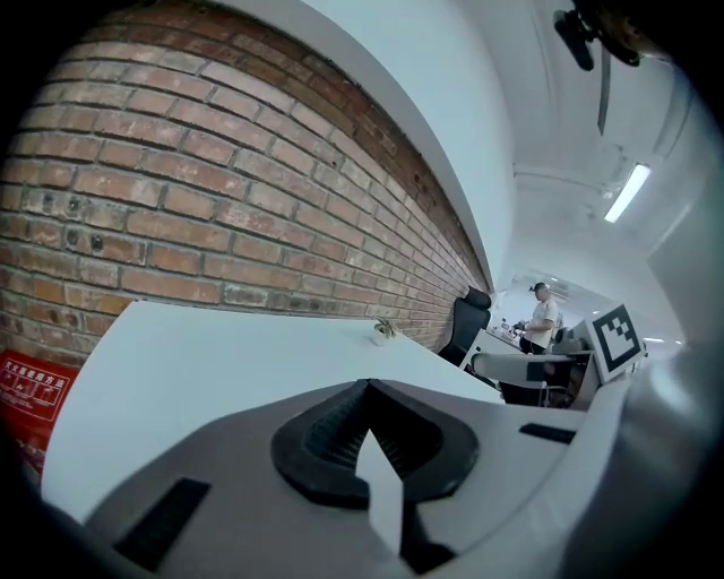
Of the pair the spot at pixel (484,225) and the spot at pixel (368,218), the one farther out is the spot at pixel (484,225).
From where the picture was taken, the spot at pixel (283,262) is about 40 centimeters away.
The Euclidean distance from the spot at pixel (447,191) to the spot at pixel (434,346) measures 130 centimeters.
